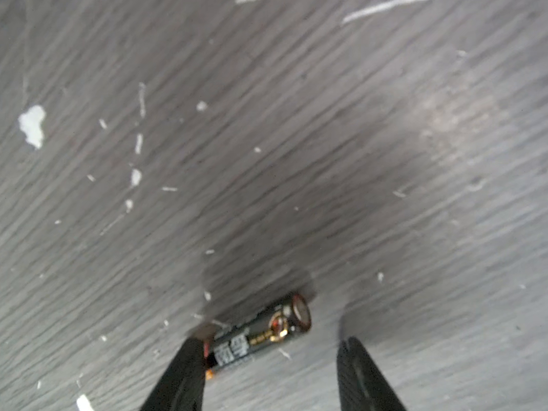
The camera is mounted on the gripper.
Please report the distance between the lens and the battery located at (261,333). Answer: 9.7 cm
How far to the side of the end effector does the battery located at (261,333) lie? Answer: left by 0.2 cm
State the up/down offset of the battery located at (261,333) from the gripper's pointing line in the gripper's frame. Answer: up by 0.3 cm
